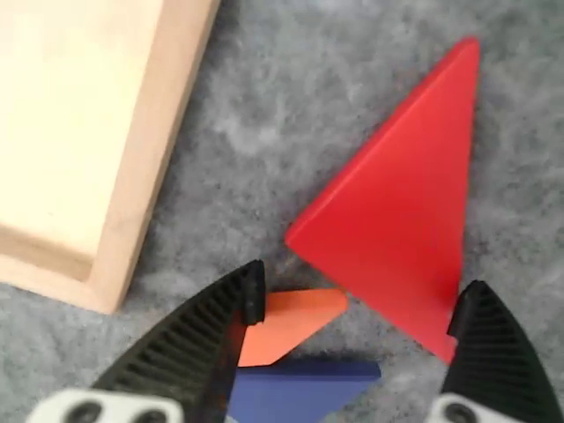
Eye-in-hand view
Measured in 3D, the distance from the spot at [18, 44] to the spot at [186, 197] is 0.054m.
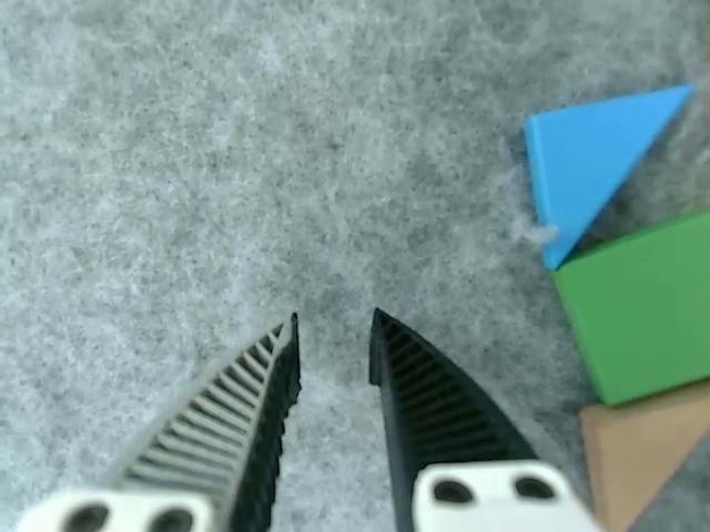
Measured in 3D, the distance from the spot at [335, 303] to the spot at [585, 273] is 0.059m.
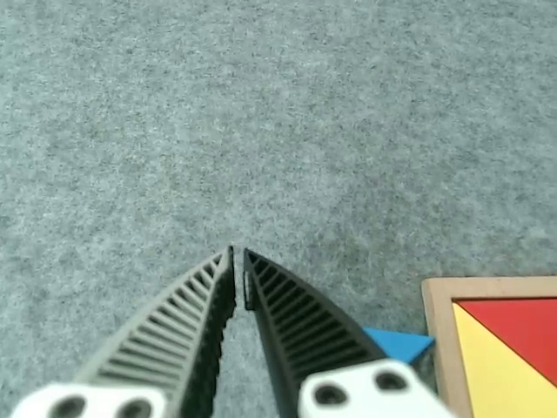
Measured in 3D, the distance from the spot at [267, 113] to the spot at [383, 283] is 0.122m.
